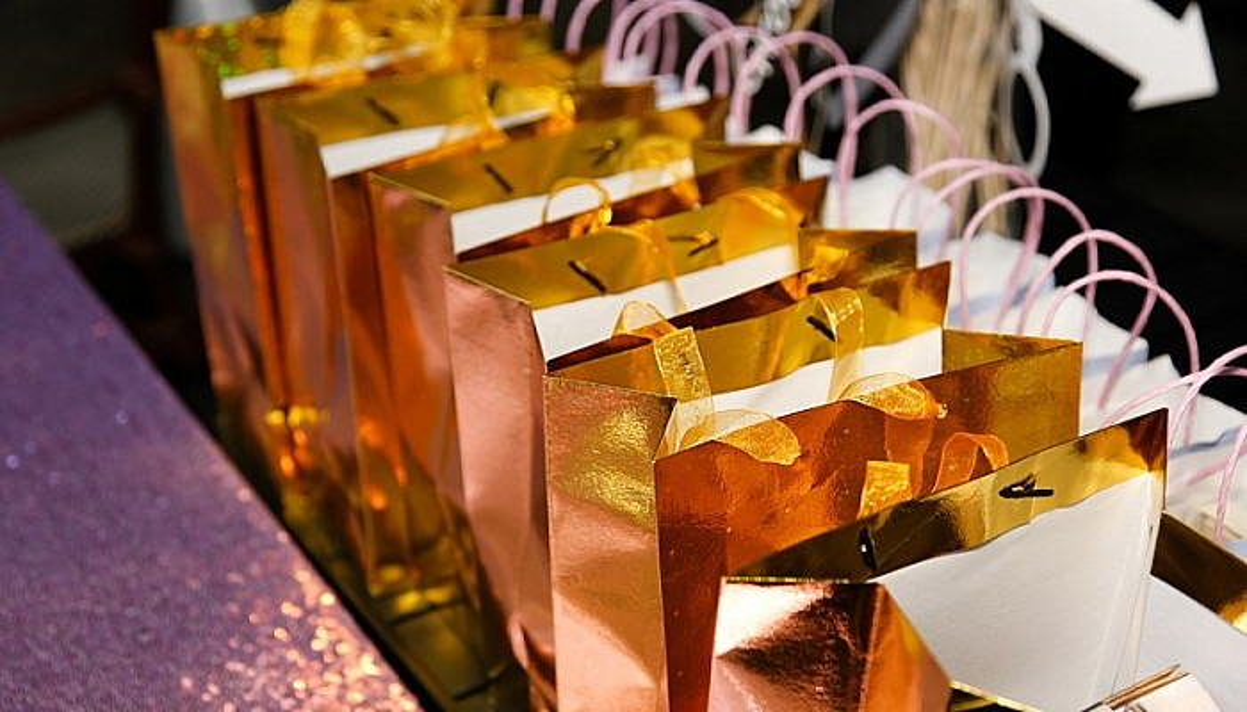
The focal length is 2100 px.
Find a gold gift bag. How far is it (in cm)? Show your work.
Position in the image: (800, 490)
Endpoints: (554, 568), (1075, 344)
Span in pixels = √((1075 - 554)² + (568 - 344)²) = 567 px
Physical span ≈ 20.3 cm
Depth = focal length × physical span / span in pixels = 2100 × 20.3 / 567 = 75.2 cm
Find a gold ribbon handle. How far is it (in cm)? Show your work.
Position in the image: (700, 397)
Endpoints: (620, 312), (781, 463)
Span in pixels = √((781 - 620)² + (463 - 312)²) = 221 px
Physical span ≈ 7.9 cm
Depth = focal length × physical span / span in pixels = 2100 × 7.9 / 221 = 75.1 cm
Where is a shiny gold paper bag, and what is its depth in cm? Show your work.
Position in the image: (553, 315)
Endpoints: (467, 511), (741, 191)
Span in pixels = √((741 - 467)² + (511 - 191)²) = 421 px
Physical span ≈ 16.9 cm
Depth = focal length × physical span / span in pixels = 2100 × 16.9 / 421 = 84.3 cm
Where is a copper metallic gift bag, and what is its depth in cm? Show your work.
Position in the image: (314, 273)
Endpoints: (303, 529), (414, 77)
Span in pixels = √((414 - 303)² + (529 - 77)²) = 465 px
Physical span ≈ 21.9 cm
Depth = focal length × physical span / span in pixels = 2100 × 21.9 / 465 = 98.9 cm
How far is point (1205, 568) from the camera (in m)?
0.719
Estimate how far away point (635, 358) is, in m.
0.768
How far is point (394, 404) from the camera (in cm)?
96.3
